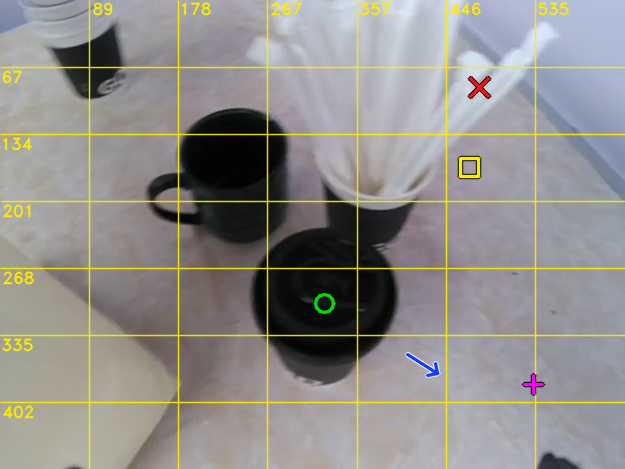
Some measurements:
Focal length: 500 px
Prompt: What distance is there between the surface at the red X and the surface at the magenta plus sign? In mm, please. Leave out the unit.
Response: 250

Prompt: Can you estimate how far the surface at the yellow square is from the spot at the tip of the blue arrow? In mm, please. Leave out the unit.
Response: 218

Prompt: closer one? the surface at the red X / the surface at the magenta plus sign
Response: surface at the red X

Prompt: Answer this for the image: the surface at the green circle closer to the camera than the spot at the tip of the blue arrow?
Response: Yep.

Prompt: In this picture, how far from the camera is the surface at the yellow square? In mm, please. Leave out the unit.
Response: 490

